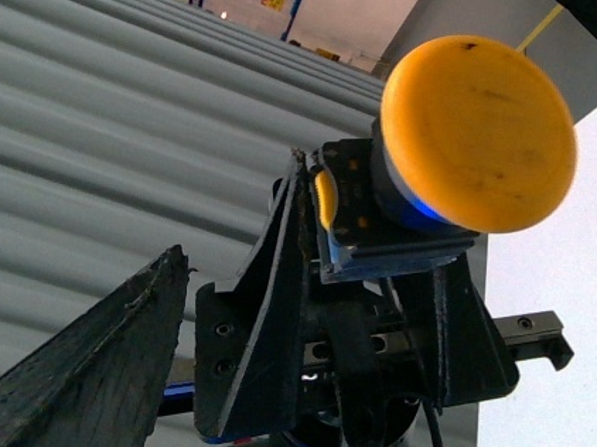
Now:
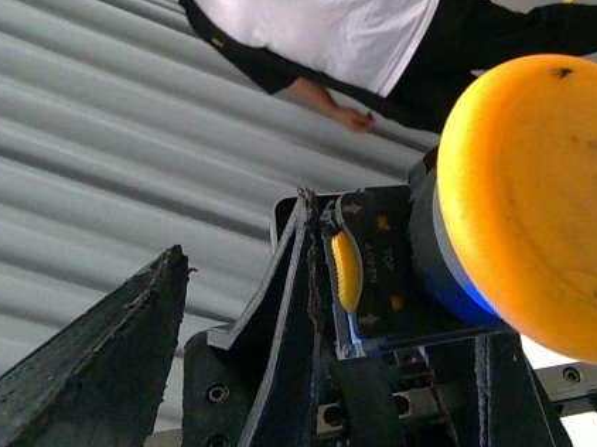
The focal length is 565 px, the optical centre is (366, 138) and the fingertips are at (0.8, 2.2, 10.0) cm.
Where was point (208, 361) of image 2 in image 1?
[216, 305]
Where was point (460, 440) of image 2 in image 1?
[426, 369]
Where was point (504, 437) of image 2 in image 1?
[458, 358]
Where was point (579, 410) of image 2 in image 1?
[532, 355]
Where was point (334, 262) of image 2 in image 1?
[317, 196]
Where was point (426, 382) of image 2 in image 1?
[400, 328]
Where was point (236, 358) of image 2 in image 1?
[240, 301]
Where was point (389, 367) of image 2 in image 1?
[369, 316]
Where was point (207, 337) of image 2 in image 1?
[214, 286]
